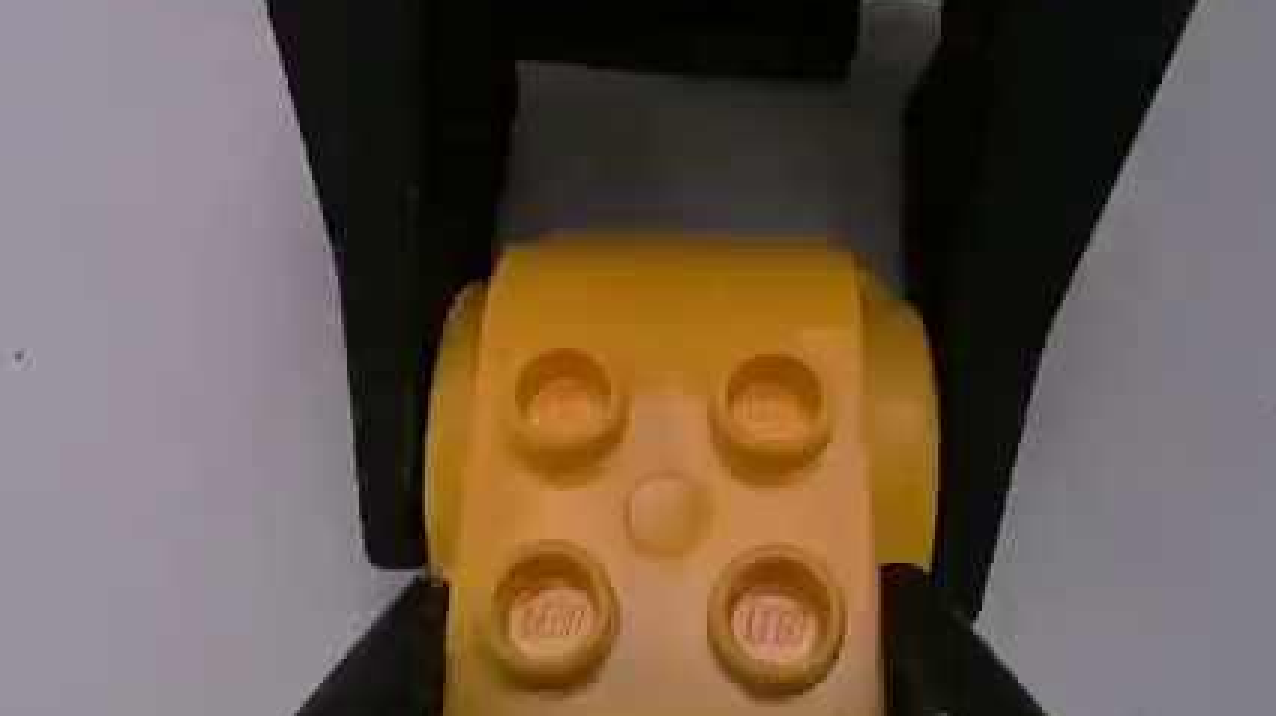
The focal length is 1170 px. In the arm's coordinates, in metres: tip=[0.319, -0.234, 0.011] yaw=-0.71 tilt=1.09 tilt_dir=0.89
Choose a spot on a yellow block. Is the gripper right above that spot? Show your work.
Yellow block: pixel (684, 429)
Spot straight below the gripper: (666, 639)
Gap right in the image ≈ 0.002 m
Gap up in the image ≈ 0.013 m
Image right, in the arm's axes = (cos(yaw), sin(yaw)) = (cos(-0.71), sin(-0.71)) = (0.758, -0.652)
Image up, in the arm's axes = (-sin(yaw), cos(yaw)) = (0.652, 0.758)
Move = gap right × image right + gap up × image up = 0.002 × (0.758, -0.652) + 0.013 × (0.652, 0.758) = (0.010, 0.009) m
New position = tip + move = (0.319, -0.234) + (0.010, 0.009) = (0.329, -0.225) m
Distance to move = √(0.010² + 0.009²) = 0.013 m
Lined up (within 0.02 m)? 0.013 < 0.02, so yes
